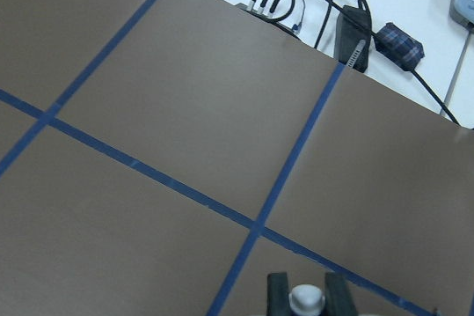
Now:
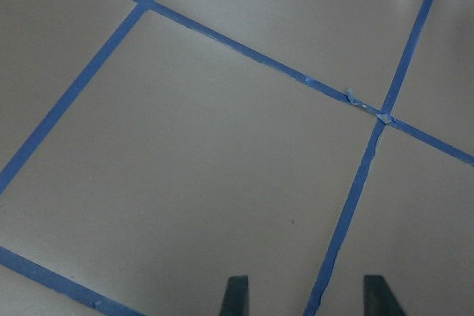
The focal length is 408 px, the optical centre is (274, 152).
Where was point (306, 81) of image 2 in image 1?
[400, 303]
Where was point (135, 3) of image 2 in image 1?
[248, 230]
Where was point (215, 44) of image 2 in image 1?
[320, 270]
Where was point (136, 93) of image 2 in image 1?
out of view
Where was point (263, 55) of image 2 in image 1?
[362, 278]
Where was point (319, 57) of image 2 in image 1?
[410, 275]
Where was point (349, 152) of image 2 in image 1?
out of view
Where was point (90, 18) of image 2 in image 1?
[211, 250]
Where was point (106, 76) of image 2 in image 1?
[231, 315]
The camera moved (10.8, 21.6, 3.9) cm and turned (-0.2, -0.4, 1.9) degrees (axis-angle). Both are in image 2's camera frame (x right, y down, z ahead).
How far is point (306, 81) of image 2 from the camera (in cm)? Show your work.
Match in image 1: (400, 303)
Lens distortion: small
With the camera's turn undone = (400, 303) rotated by (0.2, 0.4, -1.9) degrees = (408, 297)
Disparity in y = 297 − 81 = 216 px
Pixels from centre = 297 − 152 = 145 px
Depth = (focal length × move down − pixels from centre × move ahead) / disparity = (408 × 21.6 − 145 × 3.9) / 216 = (8812.8 − 565.5) / 216 = 8247.3 / 216 = 38.2 cm
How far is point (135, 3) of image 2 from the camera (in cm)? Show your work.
Match in image 1: (248, 230)
Lens distortion: small
With the camera's turn undone = (248, 230) rotated by (0.2, 0.4, -1.9) degrees = (253, 229)
Disparity in y = 229 − 3 = 226 px
Pixels from centre = 229 − 152 = 77 px
Depth = (focal length × move down − pixels from centre × move ahead) / disparity = (408 × 21.6 − 77 × 3.9) / 226 = (8812.8 − 300.3) / 226 = 8512.5 / 226 = 37.7 cm
